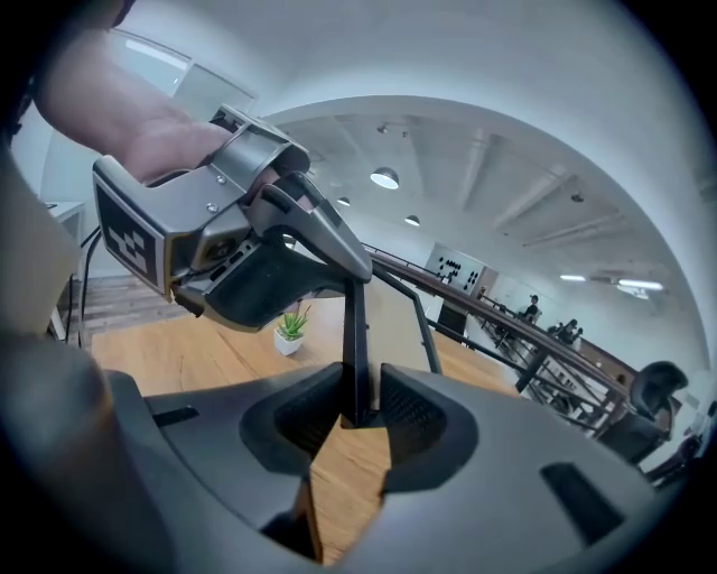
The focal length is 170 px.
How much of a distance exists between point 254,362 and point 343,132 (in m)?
4.465

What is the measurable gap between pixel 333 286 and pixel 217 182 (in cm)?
12.1

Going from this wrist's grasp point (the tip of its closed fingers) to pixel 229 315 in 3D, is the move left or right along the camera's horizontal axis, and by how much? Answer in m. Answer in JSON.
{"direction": "left", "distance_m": 0.092}

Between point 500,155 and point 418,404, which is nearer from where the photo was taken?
point 418,404

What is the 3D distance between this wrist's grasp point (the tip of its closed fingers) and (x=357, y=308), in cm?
3.9

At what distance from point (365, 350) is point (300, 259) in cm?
9.0

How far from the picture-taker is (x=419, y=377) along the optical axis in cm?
6.5

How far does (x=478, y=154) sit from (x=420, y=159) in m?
1.319

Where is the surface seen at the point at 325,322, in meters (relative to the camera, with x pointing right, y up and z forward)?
(-0.115, -0.126, 0.520)

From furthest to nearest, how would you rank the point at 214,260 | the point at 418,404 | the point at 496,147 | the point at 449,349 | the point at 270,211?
the point at 496,147 → the point at 449,349 → the point at 270,211 → the point at 214,260 → the point at 418,404

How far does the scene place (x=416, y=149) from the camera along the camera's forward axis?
3.001 metres

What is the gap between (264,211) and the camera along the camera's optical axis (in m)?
0.115

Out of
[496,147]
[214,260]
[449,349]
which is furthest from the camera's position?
[496,147]

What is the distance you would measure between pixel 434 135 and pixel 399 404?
12.764 feet

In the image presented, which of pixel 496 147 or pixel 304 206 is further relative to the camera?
pixel 496 147

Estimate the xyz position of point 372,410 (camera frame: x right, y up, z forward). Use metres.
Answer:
(0.006, -0.071, 0.081)

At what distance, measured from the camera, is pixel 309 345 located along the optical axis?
39.1 cm

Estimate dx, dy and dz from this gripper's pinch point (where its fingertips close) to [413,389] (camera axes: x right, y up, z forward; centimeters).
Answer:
(2.7, 1.2, -5.0)

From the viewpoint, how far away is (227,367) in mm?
237

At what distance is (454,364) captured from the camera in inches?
21.63

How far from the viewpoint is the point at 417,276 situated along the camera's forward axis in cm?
93.4

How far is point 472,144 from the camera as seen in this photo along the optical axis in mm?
2228

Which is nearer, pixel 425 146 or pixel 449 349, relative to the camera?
pixel 449 349

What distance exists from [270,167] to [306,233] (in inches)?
2.50

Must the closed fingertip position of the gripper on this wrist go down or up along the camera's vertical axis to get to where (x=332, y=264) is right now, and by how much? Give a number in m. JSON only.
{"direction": "up", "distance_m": 0.068}

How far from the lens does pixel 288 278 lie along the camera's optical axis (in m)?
0.131

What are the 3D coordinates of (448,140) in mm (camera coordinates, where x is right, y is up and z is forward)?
(1625, 2654, 2408)
